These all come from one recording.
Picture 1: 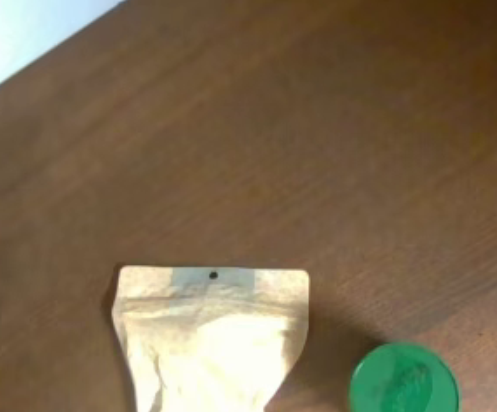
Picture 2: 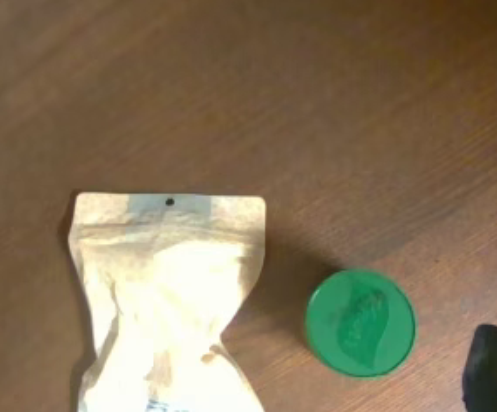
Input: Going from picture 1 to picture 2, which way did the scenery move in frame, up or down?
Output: up
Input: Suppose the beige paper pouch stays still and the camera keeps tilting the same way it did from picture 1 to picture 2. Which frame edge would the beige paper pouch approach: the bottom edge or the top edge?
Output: the top edge
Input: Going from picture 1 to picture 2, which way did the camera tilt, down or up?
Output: down
